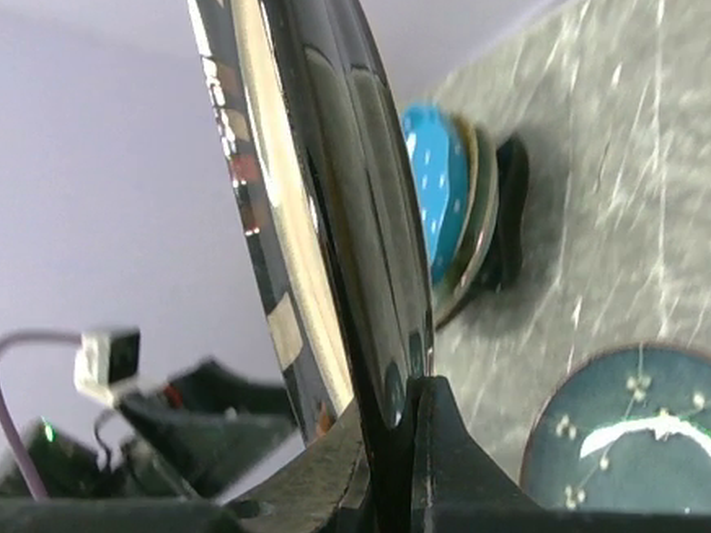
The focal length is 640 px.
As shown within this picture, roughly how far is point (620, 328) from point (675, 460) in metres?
0.118

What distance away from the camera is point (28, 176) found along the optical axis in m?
0.872

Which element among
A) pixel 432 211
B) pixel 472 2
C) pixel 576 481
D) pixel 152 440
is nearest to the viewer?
pixel 576 481

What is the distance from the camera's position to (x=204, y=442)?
0.450m

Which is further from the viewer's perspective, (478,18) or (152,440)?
(478,18)

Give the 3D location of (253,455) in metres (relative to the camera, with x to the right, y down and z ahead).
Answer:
(-0.070, 0.131, 0.446)

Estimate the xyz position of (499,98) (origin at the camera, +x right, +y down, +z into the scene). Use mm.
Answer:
(155, -180, 685)

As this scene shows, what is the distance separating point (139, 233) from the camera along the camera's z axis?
2.997ft

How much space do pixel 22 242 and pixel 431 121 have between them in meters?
0.575

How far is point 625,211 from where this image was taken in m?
0.469

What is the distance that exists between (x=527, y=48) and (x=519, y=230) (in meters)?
0.199

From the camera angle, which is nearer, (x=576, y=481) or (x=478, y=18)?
(x=576, y=481)

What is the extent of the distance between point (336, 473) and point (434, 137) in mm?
515

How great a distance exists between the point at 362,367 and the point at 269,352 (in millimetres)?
879

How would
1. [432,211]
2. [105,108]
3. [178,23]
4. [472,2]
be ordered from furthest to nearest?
[105,108]
[178,23]
[472,2]
[432,211]

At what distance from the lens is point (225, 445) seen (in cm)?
44.8

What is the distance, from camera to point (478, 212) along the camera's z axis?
0.542 m

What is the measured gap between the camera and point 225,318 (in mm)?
944

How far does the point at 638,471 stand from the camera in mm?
375

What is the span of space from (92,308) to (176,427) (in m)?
0.495

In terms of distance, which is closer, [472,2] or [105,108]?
[472,2]

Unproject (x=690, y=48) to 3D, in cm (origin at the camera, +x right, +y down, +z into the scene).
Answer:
(23.8, -15.6, 43.9)

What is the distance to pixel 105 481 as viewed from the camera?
50.0 cm
